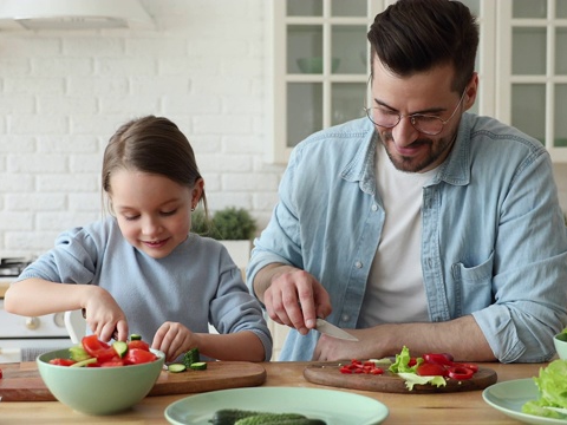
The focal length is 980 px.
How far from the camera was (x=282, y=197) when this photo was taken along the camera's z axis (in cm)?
227

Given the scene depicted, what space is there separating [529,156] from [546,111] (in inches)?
74.4

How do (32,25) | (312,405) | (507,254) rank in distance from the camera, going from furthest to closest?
1. (32,25)
2. (507,254)
3. (312,405)

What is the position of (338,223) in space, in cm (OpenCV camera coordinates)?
(12, 3, 221)

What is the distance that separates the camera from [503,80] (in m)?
3.88

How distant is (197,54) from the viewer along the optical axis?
4.08m

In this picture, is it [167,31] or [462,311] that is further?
[167,31]

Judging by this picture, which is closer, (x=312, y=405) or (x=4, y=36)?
(x=312, y=405)

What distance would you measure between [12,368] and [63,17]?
6.69 feet

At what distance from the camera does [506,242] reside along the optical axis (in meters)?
2.08

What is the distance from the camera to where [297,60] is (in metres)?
3.86

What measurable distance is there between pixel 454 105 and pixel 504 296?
1.36ft

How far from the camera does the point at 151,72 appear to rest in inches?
160

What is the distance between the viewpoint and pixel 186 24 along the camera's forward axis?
160 inches

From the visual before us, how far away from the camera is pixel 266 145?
4.02m

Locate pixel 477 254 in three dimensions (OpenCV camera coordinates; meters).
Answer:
(0.42, 0.09, 2.12)

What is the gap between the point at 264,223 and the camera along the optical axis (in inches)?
163

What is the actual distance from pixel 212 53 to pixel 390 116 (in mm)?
2176

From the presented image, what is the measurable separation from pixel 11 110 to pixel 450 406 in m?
2.95

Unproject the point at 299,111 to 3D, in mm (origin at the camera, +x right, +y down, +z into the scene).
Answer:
(63, -400, 3871)

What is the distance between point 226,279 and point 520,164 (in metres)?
0.69

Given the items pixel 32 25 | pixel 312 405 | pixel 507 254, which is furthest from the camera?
pixel 32 25

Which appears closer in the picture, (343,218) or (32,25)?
(343,218)
